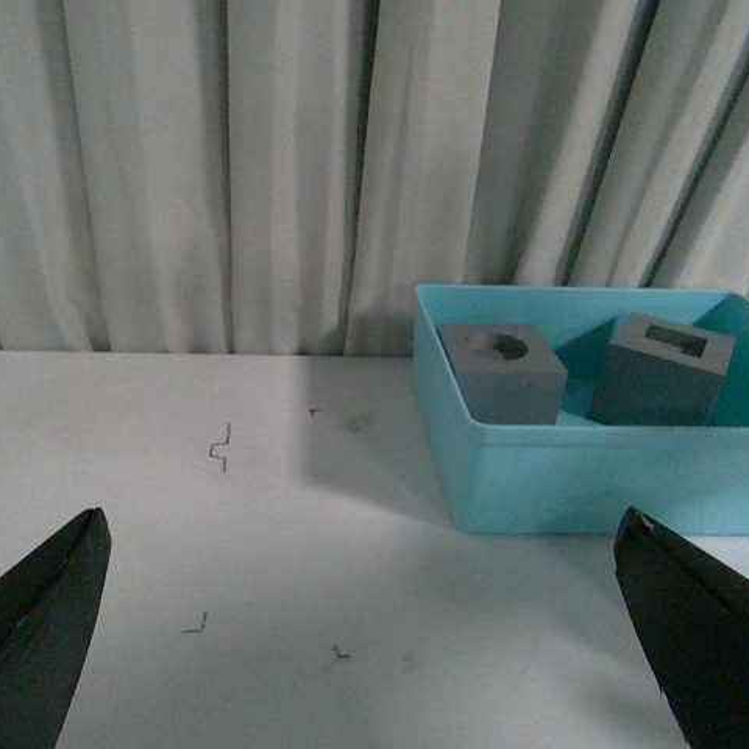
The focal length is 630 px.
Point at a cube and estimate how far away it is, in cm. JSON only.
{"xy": [509, 373], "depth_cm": 48.9}
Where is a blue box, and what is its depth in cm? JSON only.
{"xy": [565, 476], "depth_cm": 41.8}
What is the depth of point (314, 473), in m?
0.515
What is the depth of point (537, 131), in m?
0.556
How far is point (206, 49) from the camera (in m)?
0.508
